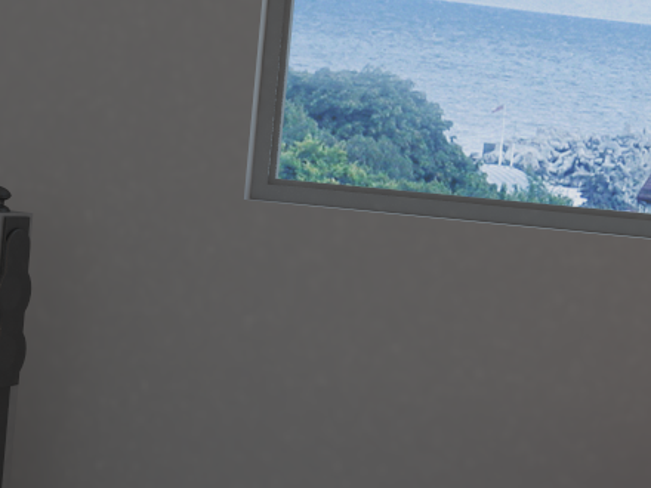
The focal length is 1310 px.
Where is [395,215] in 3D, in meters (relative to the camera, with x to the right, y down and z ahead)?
(0.20, -0.09, 3.87)

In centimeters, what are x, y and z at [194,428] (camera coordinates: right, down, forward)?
(-40, 56, 397)

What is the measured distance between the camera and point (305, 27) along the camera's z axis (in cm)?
401

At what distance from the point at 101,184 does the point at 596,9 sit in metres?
1.57

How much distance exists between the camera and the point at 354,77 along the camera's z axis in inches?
157

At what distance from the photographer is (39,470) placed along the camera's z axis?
4.04m

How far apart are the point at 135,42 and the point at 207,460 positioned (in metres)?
1.29

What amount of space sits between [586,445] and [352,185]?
102cm

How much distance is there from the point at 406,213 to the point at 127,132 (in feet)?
2.88

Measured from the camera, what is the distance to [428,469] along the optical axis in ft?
12.8

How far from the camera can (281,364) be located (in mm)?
3932

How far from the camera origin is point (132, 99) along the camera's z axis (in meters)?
3.95

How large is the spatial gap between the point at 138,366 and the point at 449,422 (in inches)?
37.3

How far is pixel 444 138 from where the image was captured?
13.0 feet

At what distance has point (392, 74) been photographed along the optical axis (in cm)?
398

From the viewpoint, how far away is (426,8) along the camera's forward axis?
3.96 meters

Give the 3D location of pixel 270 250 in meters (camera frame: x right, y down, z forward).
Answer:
(-0.17, 0.02, 3.92)

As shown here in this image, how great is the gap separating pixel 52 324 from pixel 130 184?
0.50 m
